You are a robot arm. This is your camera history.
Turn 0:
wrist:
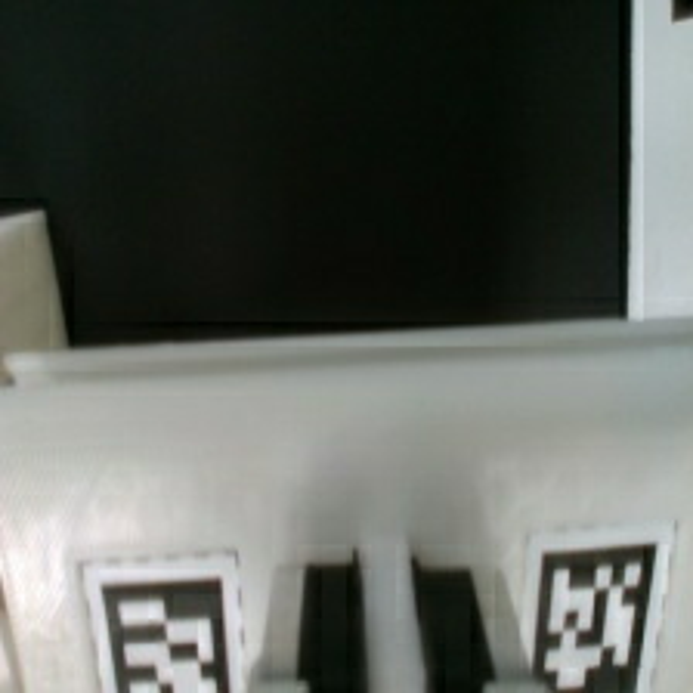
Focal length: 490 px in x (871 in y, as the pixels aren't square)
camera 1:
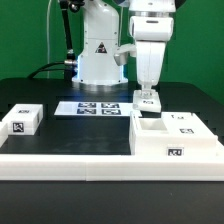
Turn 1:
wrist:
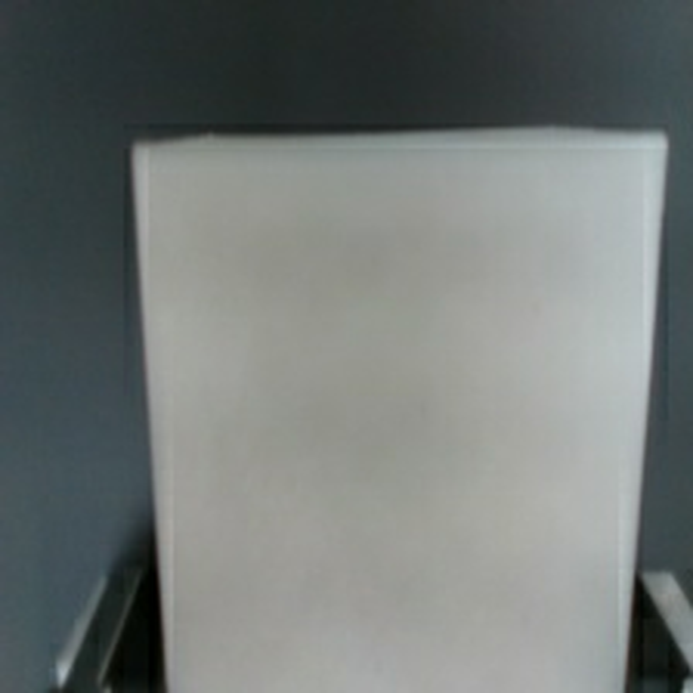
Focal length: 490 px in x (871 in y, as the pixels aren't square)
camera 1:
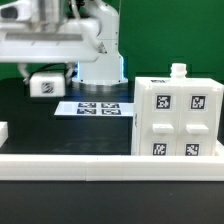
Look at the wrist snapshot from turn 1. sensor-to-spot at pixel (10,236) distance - 14.8 cm.
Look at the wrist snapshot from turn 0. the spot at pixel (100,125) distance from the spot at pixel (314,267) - 6.1 cm.
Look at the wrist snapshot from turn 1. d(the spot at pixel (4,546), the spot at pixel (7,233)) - 5.8 cm.
